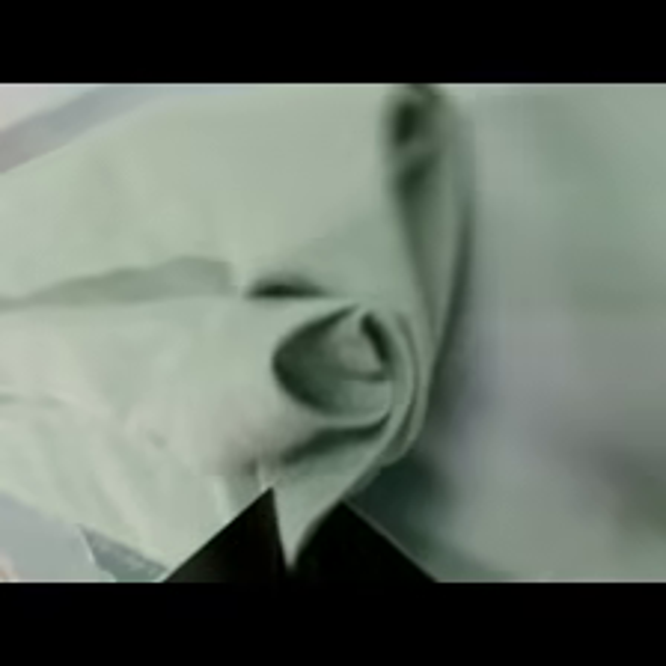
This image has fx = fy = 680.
Give me the range from the camera to the point at column 664, row 512. (in m)
Looking through the camera, the point at column 664, row 512 is about 0.129 m away.
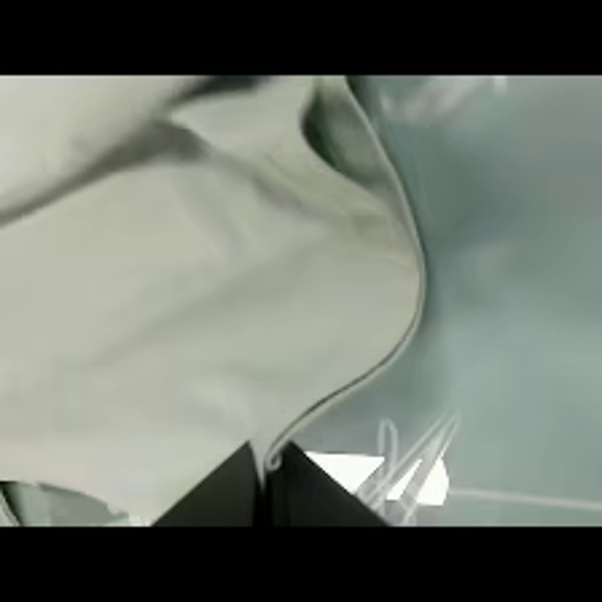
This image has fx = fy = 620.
Give me the range from the camera to the point at column 525, row 243. (in m)
Looking through the camera, the point at column 525, row 243 is about 0.153 m away.
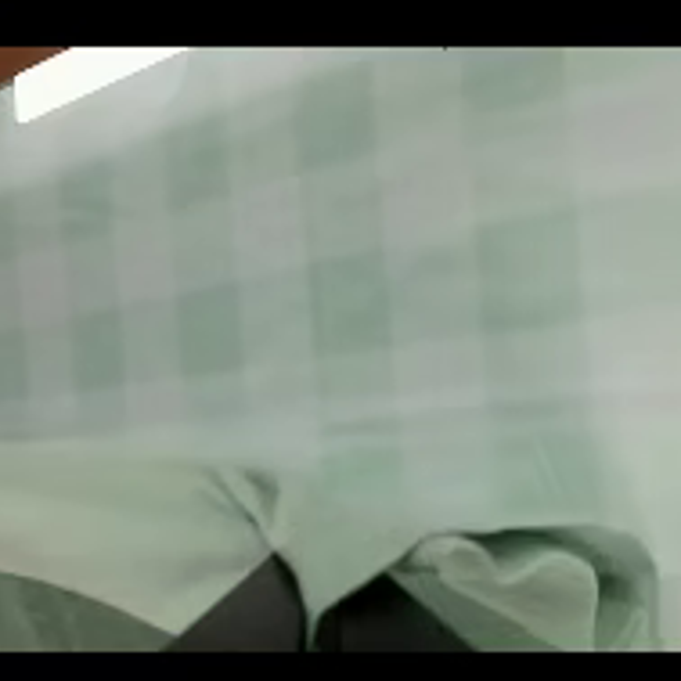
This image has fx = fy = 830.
Give me the range from the camera to the point at column 55, row 174. (in m)
Looking through the camera, the point at column 55, row 174 is about 0.449 m away.
